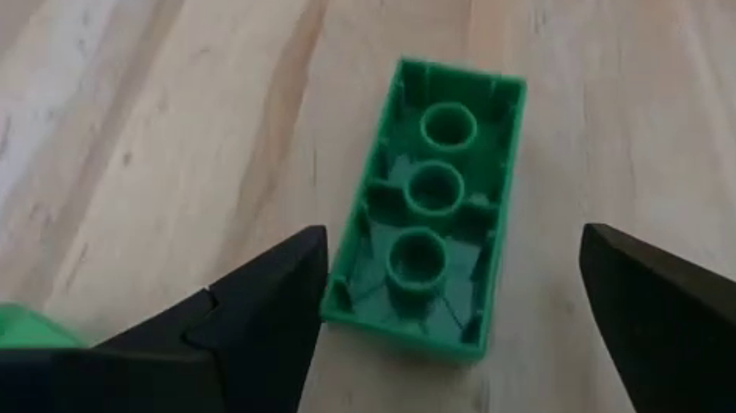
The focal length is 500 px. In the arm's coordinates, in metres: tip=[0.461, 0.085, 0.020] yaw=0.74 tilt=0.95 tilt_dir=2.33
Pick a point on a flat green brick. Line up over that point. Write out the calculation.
Flat green brick: pixel (430, 210)
Spot straight below the gripper: (453, 243)
Error right in the picture: about -0.005 m
Error up in the picture: about 0.008 m
Picture right, in the arm's axes = (cos(yaw), sin(yaw)) = (cos(0.74), sin(0.74)) = (0.738, 0.674)
Picture up, in the arm's axes = (-sin(yaw), cos(yaw)) = (-0.674, 0.738)
Move = error right * picture right + error up * picture up = -0.005 * (0.738, 0.674) + 0.008 * (-0.674, 0.738) = (-0.009, 0.003) m
Goal = tip + move = (0.461, 0.085) + (-0.009, 0.003) = (0.452, 0.088) m
Distance to move = sqrt((-0.009)^2 + 0.003^2) = 0.009 m
Lined up before the move (within 0.02 m)? 0.009 < 0.02, so yes
